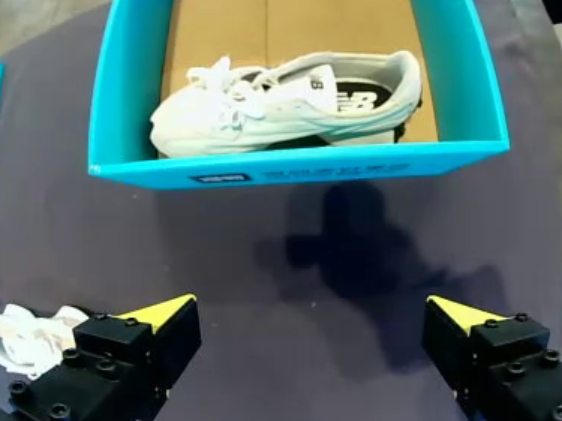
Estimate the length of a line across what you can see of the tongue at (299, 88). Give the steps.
Physical span ~ 6.1 cm
Opposite edges: (270, 88), (336, 88)
Span in pixels = 336 - 270 = 66 px
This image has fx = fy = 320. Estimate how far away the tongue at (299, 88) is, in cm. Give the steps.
Depth = focal length * physical span / span in pixels = 320 * 6.1 / 66 = 29.6 cm
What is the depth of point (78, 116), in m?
0.37
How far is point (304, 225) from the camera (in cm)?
36.3
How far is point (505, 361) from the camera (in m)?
0.06
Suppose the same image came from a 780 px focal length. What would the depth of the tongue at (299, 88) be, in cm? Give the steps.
Depth = focal length * physical span / span in pixels = 780 * 6.1 / 66 = 72.1 cm
